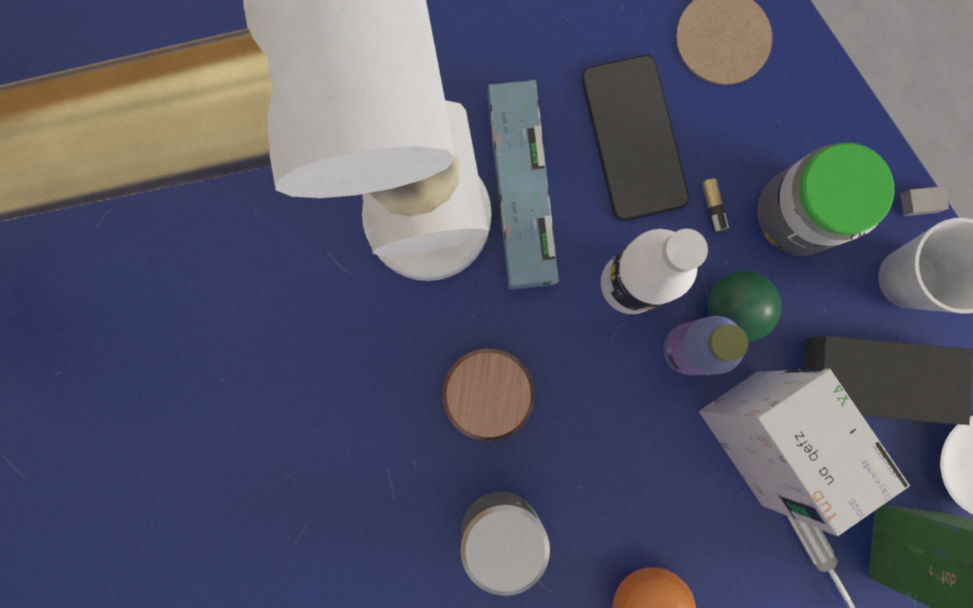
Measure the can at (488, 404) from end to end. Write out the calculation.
Real span ~ 8.4 cm
Edges: (488, 349), (488, 441)
Apparent span = 441 - 349 = 92 px
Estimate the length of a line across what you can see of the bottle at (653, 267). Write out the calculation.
Real span ~ 5.8 cm
Edges: (638, 236), (670, 300)
Apparent span = sqrt((670 - 638)**2 + (300 - 236)**2) = 72 px
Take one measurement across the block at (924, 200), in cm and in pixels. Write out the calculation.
Real span ~ 4.0 cm
Edges: (902, 203), (946, 198)
Apparent span = sqrt((946 - 902)**2 + (203 - 198)**2) = 44 px
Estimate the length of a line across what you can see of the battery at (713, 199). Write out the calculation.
Real span ~ 5.0 cm
Edges: (708, 179), (721, 230)
Apparent span = sqrt((721 - 708)**2 + (230 - 179)**2) = 53 px
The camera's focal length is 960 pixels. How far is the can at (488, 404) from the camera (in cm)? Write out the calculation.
Depth = focal length * real span / apparent span = 960 * 8.4 / 92 = 87.7 cm
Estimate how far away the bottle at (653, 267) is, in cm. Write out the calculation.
Depth = focal length * real span / apparent span = 960 * 5.8 / 72 = 77.3 cm
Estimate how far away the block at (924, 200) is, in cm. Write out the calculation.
Depth = focal length * real span / apparent span = 960 * 4.0 / 44 = 87.3 cm
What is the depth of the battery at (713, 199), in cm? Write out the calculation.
Depth = focal length * real span / apparent span = 960 * 5.0 / 53 = 90.6 cm
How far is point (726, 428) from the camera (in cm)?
85.1
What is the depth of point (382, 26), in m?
0.45
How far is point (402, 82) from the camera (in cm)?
45.2
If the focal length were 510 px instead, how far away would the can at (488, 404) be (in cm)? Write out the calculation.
Depth = focal length * real span / apparent span = 510 * 8.4 / 92 = 46.6 cm
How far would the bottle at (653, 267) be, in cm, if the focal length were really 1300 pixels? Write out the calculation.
Depth = focal length * real span / apparent span = 1300 * 5.8 / 72 = 104.7 cm
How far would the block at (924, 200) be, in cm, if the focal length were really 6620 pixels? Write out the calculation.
Depth = focal length * real span / apparent span = 6620 * 4.0 / 44 = 601.8 cm
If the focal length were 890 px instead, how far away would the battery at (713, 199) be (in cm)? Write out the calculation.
Depth = focal length * real span / apparent span = 890 * 5.0 / 53 = 84.0 cm
